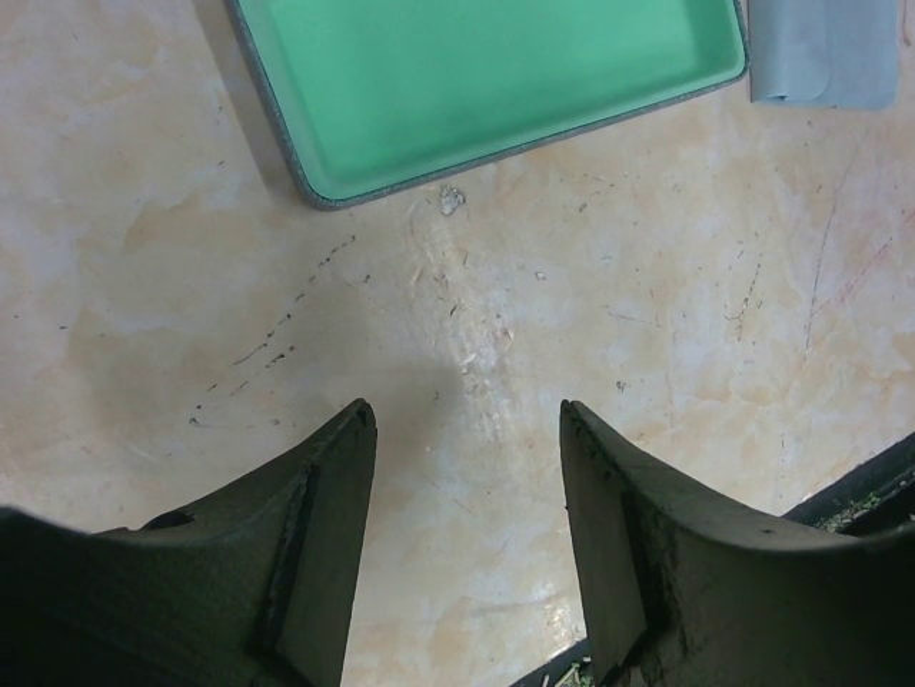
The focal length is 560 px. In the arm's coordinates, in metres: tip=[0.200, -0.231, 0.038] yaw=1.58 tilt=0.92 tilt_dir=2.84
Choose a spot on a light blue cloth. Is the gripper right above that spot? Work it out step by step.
Light blue cloth: pixel (824, 50)
Where the gripper would land: (436, 404)
Error right in the picture ≈ 0.167 m
Error up in the picture ≈ 0.138 m
Picture right, in the arm's axes = (cos(yaw), sin(yaw)) = (cos(1.58), sin(1.58)) = (-0.009, 1.000)
Picture up, in the arm's axes = (-sin(yaw), cos(yaw)) = (-1.000, -0.009)
Move = error right * picture right + error up * picture up = 0.167 * (-0.009, 1.000) + 0.138 * (-1.000, -0.009) = (-0.140, 0.166) m
Target = tip + move = (0.200, -0.231) + (-0.140, 0.166) = (0.060, -0.065) m
Distance to move = sqrt((-0.140)^2 + 0.166^2) = 0.217 m
Lined up (within 0.02 m)? 0.217 >= 0.02, so no
